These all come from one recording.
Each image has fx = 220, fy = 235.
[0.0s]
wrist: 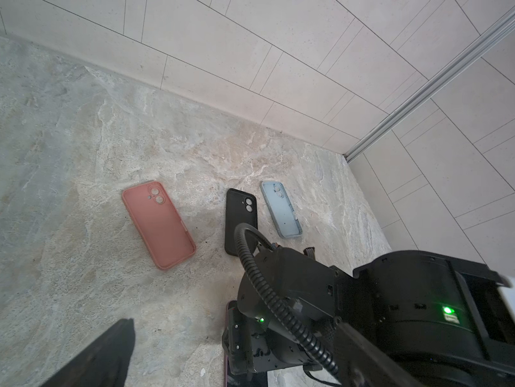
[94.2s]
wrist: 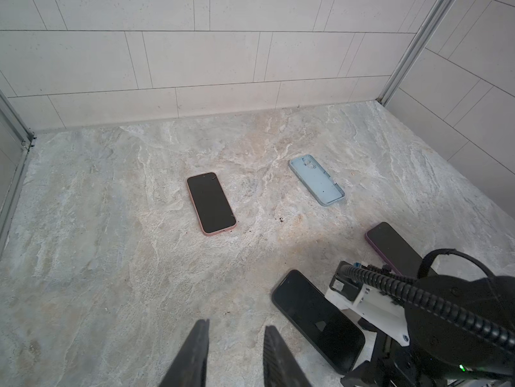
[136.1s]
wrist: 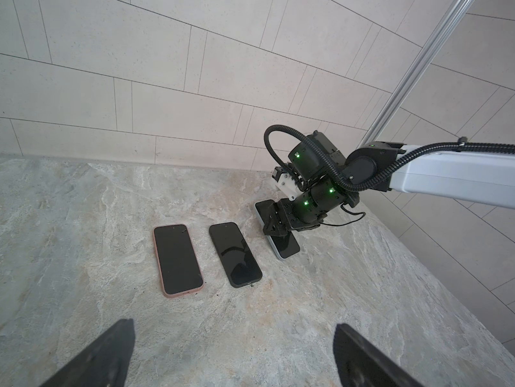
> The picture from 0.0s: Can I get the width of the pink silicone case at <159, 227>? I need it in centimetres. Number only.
7.4
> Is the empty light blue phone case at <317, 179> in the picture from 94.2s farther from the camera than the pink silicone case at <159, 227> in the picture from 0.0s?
yes
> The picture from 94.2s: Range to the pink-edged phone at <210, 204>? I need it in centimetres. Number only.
46.1
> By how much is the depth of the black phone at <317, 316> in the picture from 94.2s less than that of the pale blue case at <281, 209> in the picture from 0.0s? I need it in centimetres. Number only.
18.8
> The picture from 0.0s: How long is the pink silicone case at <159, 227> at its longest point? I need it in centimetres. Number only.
15.4
